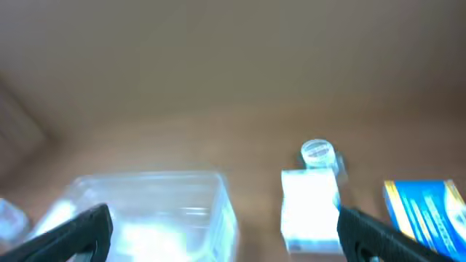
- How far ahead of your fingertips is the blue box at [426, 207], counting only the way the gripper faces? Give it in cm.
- approximately 18.0 centimetres
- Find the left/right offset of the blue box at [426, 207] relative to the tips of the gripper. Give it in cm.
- 26.8 centimetres to the right
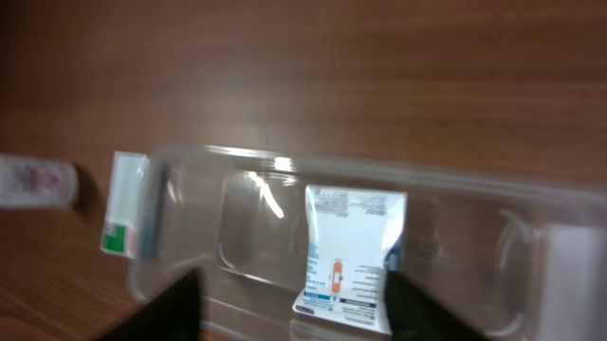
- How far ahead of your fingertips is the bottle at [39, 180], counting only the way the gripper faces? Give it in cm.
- approximately 26.7 centimetres
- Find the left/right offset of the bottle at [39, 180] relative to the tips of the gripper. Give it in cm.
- 32.9 centimetres to the left
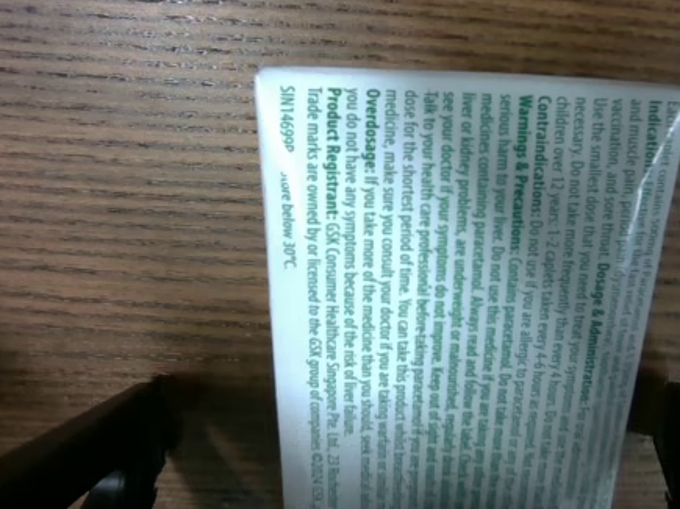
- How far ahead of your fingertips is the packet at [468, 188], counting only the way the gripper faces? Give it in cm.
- approximately 1.0 centimetres
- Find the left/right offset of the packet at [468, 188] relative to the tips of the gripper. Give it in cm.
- 1.0 centimetres to the right
